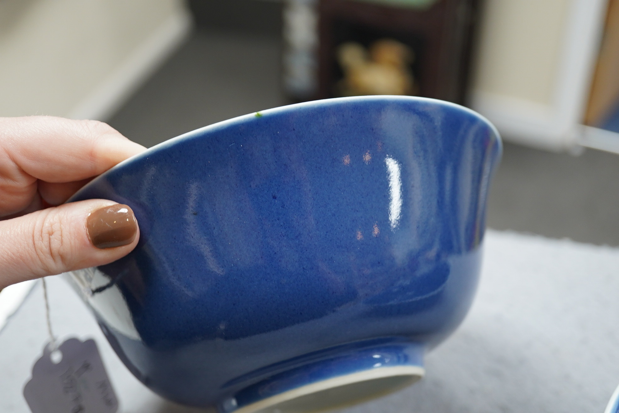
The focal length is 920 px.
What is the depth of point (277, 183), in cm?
29.3
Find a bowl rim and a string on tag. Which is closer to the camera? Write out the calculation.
Bowl rim: pixel (292, 107), depth ~ 28.6 cm
String on tag: pixel (49, 319), depth ~ 38.2 cm
Depths: 28.6 < 38.2
Closer: bowl rim
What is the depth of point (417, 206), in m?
0.314
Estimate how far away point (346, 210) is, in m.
0.301
